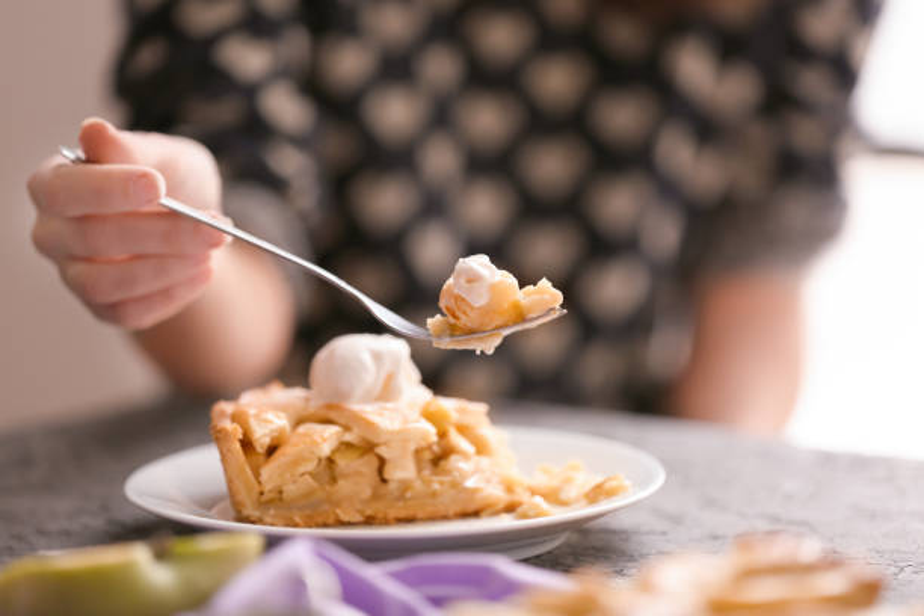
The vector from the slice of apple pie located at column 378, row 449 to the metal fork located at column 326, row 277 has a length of six centimetres.
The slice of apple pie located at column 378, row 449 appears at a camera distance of fifty-six centimetres.
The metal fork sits fifty-seven centimetres from the camera.
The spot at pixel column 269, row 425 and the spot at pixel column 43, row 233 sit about thirteen centimetres from each other.
